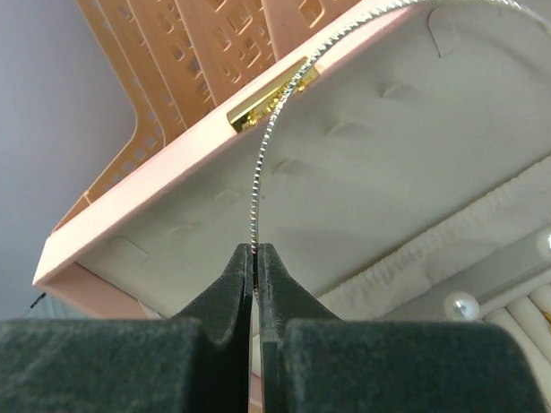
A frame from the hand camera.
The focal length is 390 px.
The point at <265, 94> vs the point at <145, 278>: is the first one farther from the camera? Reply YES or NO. NO
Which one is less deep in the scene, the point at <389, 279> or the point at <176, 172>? the point at <176, 172>
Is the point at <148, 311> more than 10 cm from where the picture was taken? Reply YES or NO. YES
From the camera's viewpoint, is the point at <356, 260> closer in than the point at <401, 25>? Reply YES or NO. NO
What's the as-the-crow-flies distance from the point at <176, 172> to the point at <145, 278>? about 7.2 cm
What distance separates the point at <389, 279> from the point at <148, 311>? about 12.8 cm
